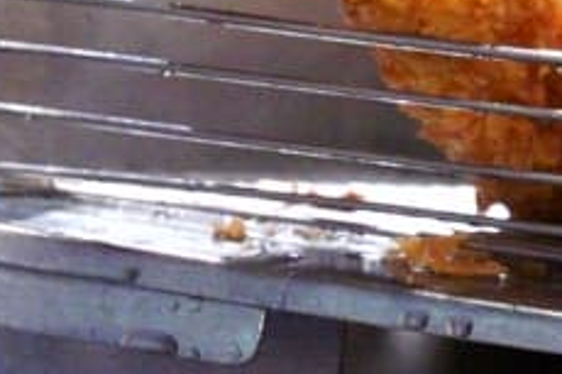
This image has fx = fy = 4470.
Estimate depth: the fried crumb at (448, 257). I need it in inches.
40.0 inches

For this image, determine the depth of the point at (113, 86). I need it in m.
1.165 meters

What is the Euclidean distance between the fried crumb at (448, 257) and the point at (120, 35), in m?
0.171 meters

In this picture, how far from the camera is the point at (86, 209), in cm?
106.2 centimeters

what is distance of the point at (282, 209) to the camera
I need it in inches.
41.8 inches

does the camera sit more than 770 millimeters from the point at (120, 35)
Yes

